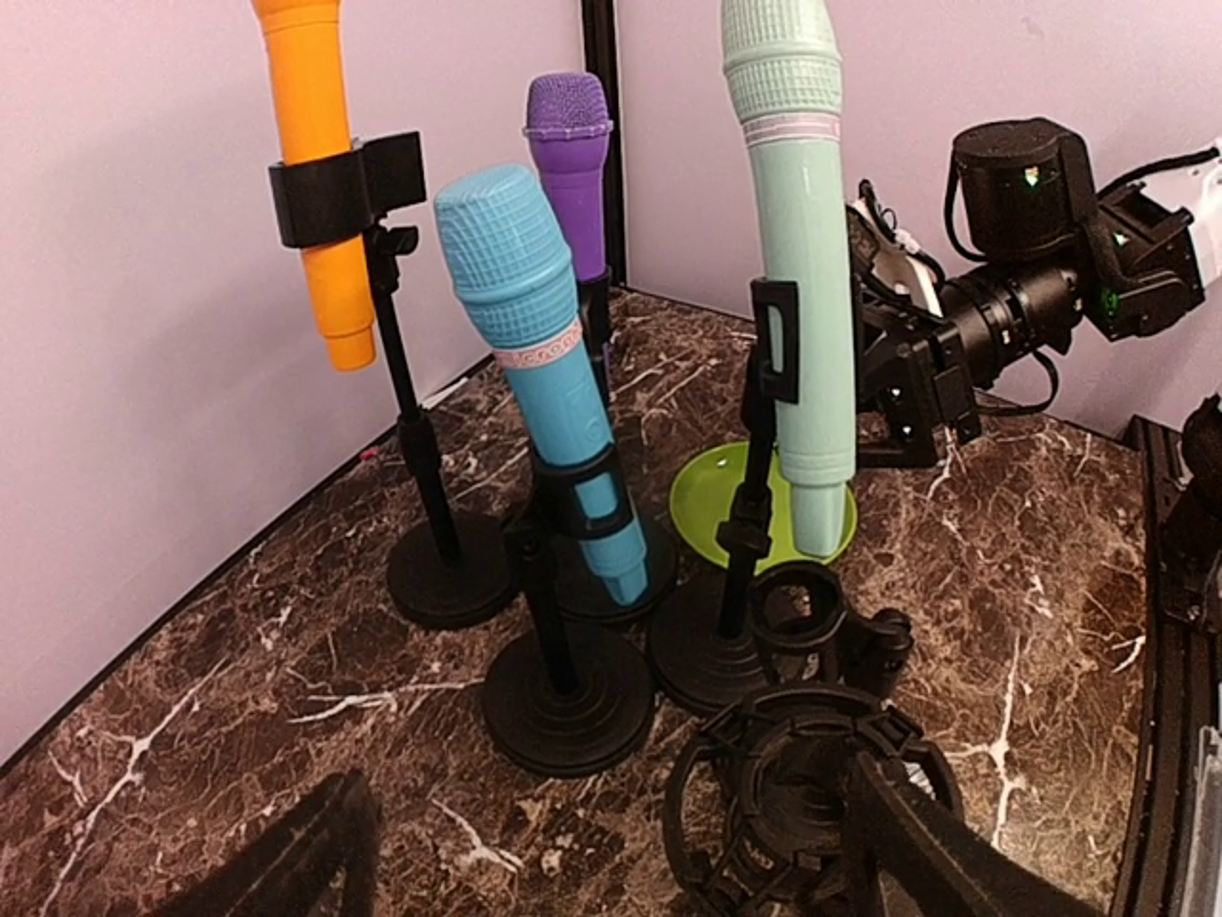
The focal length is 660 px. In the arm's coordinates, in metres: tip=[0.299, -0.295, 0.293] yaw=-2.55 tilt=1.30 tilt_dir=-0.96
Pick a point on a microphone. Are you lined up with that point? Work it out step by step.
Microphone: at (778, 42)
Going straight down, the gripper lands: below the picture
Error right in the picture ≈ 0.068 m
Error up in the picture ≈ 0.201 m
Picture right, in the arm's axes = (cos(yaw), sin(yaw)) = (cos(-2.55), sin(-2.55)) = (-0.830, -0.558)
Picture up, in the arm's axes = (-sin(yaw), cos(yaw)) = (0.558, -0.830)
Move = error right × picture right + error up × picture up = 0.068 × (-0.830, -0.558) + 0.201 × (0.558, -0.830) = (0.056, -0.205) m
New position = tip + move = (0.299, -0.295) + (0.056, -0.205) = (0.355, -0.500) m
Length of the move = √(0.056² + (-0.205)²) = 0.213 m
Lined up (within 0.02 m)? 0.213 ≥ 0.02, so no
